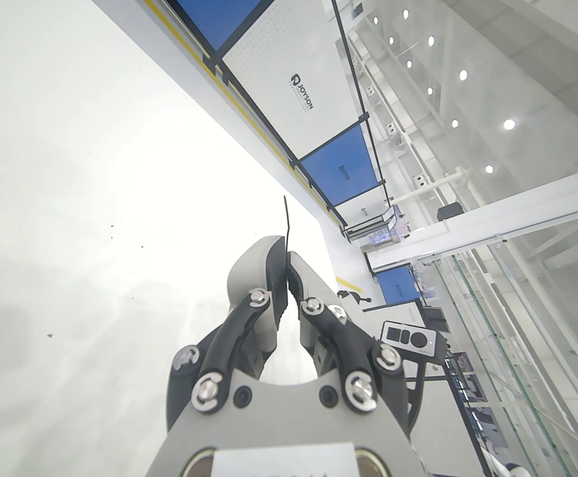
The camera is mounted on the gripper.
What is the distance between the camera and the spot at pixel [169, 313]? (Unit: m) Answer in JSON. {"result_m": 0.202}
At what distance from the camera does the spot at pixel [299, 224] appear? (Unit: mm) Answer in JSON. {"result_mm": 602}
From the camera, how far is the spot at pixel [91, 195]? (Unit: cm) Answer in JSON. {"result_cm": 17.7}
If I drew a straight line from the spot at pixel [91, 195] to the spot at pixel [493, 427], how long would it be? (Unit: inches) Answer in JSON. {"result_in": 254.1}
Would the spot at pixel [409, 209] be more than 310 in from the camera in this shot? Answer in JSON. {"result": false}
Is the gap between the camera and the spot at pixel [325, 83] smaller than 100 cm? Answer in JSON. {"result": false}
